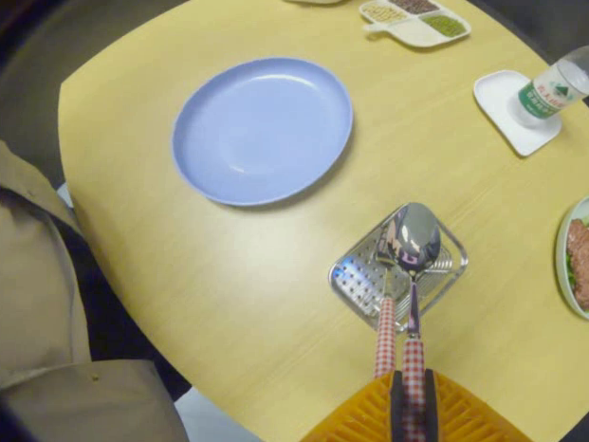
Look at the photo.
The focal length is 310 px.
Pixel [348, 112] is how far from the camera?
Answer:
320mm.
How far is pixel [348, 112] located from pixel [237, 328]?
Answer:
293mm.
How far back from the lens is pixel [259, 422]?
Answer:
302mm.
From the viewpoint of this shot, is pixel [186, 363] under 200mm away? Reply YES or NO.
Answer:
NO.
How much distance separates the camera from pixel [525, 96]?
Answer:
292mm.
